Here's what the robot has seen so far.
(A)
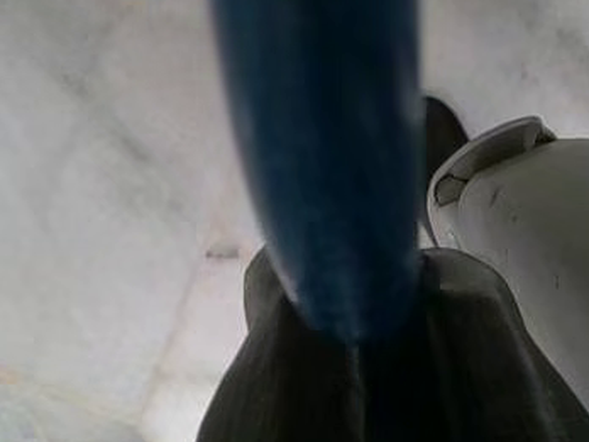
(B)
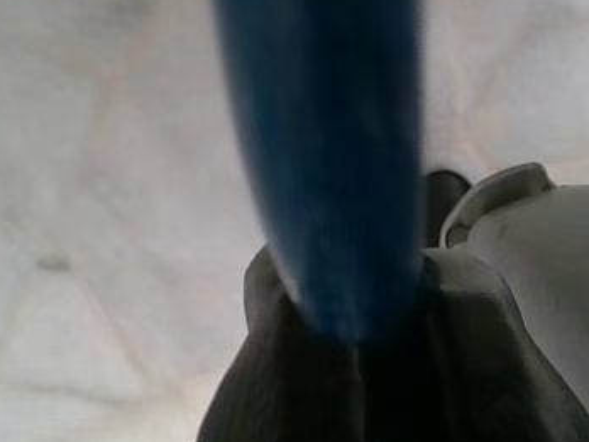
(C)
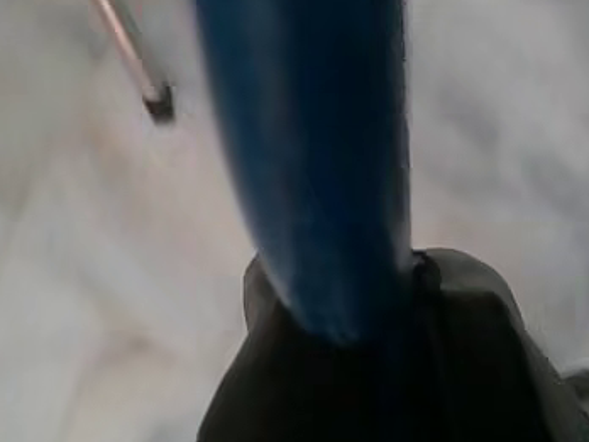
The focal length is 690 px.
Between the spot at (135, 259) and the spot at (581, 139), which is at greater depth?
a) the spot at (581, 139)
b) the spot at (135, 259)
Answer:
b
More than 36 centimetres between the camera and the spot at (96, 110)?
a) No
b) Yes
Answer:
b
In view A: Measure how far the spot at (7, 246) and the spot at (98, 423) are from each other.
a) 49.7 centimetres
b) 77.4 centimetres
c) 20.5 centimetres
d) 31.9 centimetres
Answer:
c
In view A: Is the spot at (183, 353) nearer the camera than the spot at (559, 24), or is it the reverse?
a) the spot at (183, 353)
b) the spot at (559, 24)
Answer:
b
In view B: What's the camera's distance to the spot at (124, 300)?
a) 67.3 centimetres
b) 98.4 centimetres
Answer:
a
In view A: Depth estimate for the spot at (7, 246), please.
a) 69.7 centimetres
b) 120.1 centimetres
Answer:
a
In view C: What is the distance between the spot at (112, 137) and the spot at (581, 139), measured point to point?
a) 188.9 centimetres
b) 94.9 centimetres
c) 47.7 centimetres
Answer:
c
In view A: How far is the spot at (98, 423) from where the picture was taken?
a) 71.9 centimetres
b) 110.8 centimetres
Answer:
a
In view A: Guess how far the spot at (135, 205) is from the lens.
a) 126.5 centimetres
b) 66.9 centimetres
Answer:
b
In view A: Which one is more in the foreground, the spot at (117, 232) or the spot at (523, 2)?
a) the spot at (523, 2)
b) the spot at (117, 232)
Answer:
a
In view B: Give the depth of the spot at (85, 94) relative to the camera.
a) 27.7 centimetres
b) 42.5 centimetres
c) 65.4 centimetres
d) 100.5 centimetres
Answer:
c
